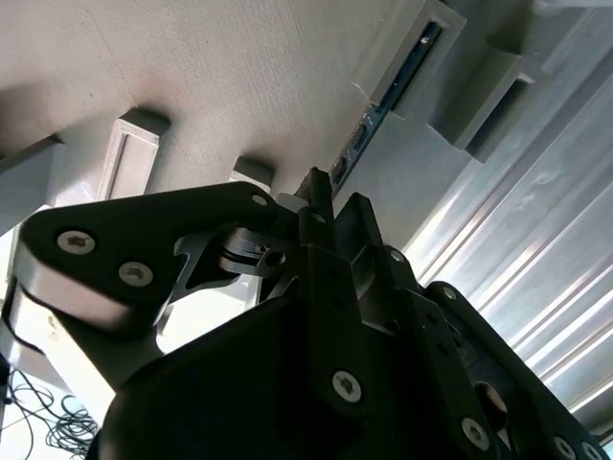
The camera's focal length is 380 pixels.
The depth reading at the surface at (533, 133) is 162 millimetres.
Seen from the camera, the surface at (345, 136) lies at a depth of 158 millimetres.
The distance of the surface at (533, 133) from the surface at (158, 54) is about 157 millimetres.
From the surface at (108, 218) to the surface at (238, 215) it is 33 millimetres.
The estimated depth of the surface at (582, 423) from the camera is 264 millimetres.
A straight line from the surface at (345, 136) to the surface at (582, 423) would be 272 millimetres long.
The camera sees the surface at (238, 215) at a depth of 105 millimetres.
